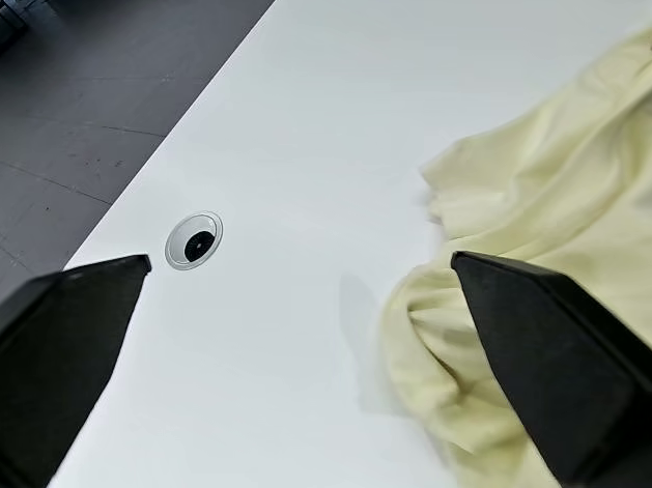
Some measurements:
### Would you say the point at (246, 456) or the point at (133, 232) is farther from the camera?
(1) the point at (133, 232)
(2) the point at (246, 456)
1

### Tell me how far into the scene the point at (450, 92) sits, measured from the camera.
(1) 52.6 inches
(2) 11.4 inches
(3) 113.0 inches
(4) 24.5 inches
2

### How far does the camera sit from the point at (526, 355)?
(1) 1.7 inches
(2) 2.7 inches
2

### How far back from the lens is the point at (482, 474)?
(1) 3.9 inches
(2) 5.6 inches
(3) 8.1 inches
2

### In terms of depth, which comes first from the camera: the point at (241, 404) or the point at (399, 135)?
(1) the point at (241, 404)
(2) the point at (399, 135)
1

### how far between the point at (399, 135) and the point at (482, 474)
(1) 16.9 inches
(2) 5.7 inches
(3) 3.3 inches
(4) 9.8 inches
4

